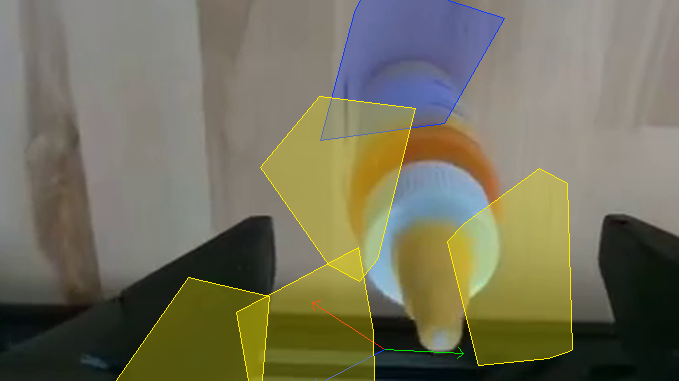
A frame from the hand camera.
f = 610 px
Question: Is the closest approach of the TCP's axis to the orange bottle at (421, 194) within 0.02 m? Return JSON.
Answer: {"value": true}

